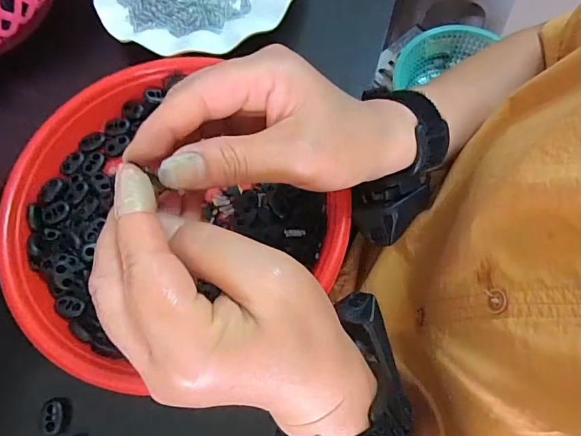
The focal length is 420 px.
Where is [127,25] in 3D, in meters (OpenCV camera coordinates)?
(-0.136, -0.161, 0.357)

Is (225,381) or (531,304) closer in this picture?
(225,381)

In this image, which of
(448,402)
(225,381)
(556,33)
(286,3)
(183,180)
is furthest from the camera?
(286,3)

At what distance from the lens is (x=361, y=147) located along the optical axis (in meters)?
0.218

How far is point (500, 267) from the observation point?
221mm

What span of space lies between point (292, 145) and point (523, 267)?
0.438 feet

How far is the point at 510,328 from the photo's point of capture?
210mm

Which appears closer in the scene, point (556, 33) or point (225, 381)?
point (225, 381)

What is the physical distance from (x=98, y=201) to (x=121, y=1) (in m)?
0.181

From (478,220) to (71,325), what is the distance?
0.268m

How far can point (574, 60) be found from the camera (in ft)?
0.788

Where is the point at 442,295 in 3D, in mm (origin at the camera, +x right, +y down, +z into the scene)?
(96, 48, 262)

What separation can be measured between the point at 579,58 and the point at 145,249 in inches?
10.10

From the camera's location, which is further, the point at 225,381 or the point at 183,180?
the point at 183,180

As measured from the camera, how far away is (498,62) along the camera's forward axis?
0.322 meters

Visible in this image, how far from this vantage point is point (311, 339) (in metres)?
0.177

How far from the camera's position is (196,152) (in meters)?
0.197

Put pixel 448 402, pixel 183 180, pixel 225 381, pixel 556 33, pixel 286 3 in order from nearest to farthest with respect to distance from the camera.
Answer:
pixel 225 381, pixel 183 180, pixel 448 402, pixel 556 33, pixel 286 3

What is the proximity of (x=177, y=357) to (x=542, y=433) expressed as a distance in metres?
0.151

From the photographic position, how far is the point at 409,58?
0.786 meters

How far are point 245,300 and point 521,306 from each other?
142 millimetres

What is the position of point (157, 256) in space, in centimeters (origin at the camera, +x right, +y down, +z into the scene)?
(-5.1, 1.5, 16.5)

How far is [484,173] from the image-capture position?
0.866ft
